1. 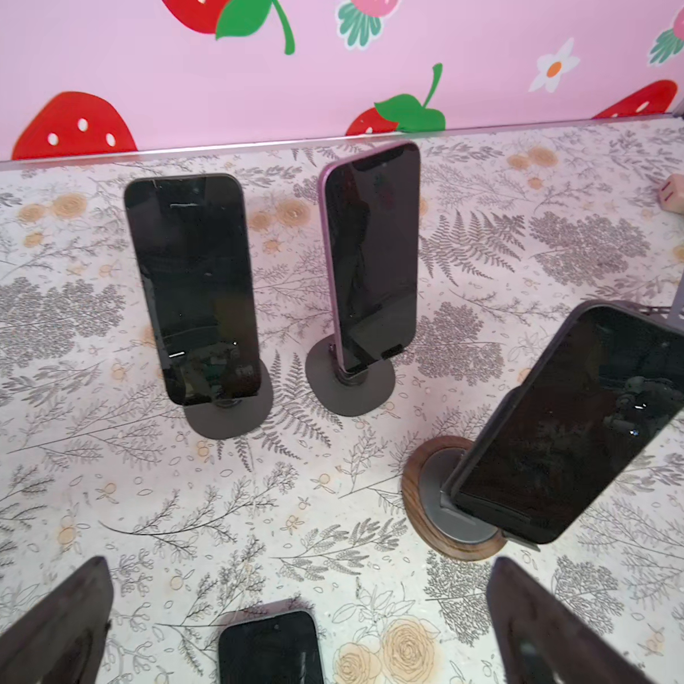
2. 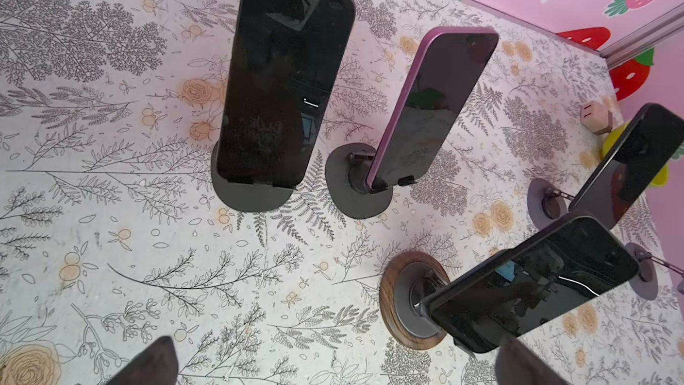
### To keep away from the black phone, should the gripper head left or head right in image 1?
Right.

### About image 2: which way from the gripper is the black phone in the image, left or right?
Right.

